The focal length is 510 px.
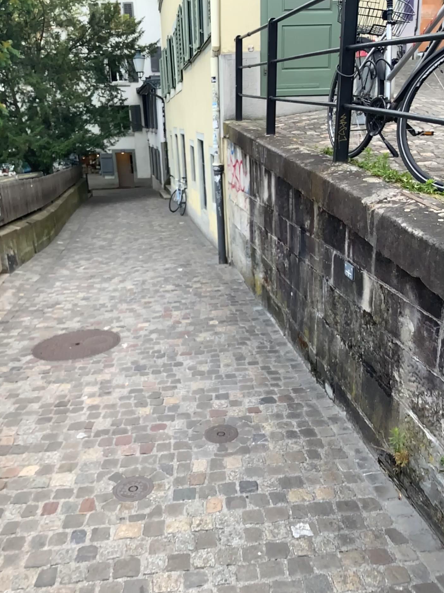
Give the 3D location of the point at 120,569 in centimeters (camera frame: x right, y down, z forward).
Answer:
(-39, 104, 195)

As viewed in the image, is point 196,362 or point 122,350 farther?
point 122,350

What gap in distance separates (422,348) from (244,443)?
1.15 m

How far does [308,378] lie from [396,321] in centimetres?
136

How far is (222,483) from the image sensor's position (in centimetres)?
242

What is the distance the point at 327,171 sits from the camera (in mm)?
2838

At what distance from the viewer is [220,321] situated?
4.79 m

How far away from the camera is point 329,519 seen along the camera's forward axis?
213cm

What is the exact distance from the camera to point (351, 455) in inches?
102

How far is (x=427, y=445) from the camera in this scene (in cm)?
203

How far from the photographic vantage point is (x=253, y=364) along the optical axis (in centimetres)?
380

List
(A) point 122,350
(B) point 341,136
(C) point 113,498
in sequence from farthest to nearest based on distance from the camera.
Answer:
1. (A) point 122,350
2. (B) point 341,136
3. (C) point 113,498

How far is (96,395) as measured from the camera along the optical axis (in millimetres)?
3420

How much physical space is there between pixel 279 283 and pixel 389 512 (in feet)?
7.96

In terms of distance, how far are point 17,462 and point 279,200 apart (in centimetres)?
265

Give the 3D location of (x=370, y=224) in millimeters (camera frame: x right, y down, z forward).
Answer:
(630, -307, 2166)

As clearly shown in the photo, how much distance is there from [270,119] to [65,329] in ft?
8.95

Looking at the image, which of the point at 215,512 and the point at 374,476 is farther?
the point at 374,476

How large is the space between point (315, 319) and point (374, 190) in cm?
119

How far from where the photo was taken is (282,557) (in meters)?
1.95

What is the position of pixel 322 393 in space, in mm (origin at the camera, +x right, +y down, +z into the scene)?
(643, 618, 3272)

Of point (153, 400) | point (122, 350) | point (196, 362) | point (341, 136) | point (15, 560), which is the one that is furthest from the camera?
point (122, 350)
